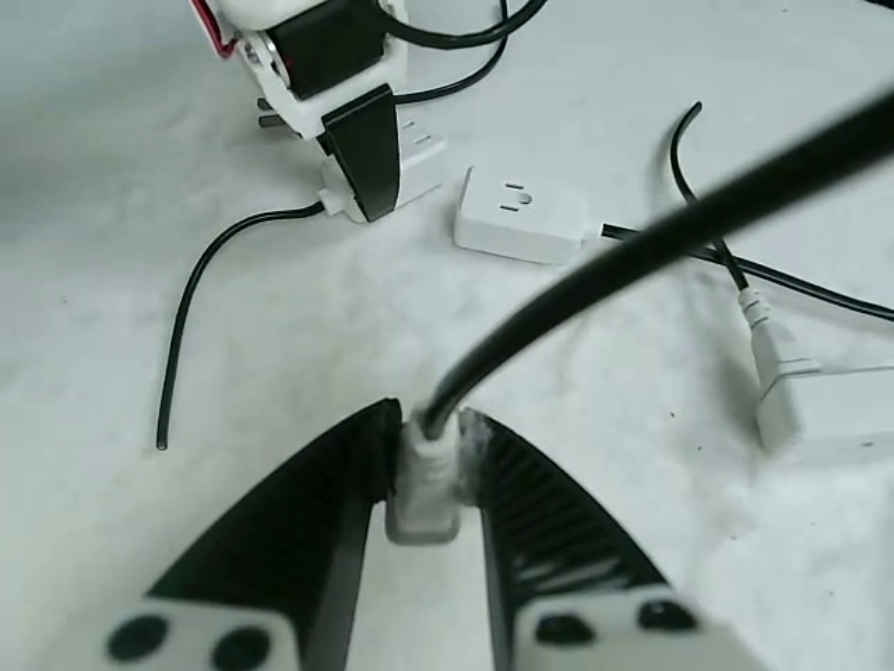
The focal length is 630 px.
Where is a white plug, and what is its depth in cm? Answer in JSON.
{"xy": [528, 217], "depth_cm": 24.7}
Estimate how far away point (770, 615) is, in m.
0.185
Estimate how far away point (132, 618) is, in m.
0.075
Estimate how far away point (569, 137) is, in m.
0.305
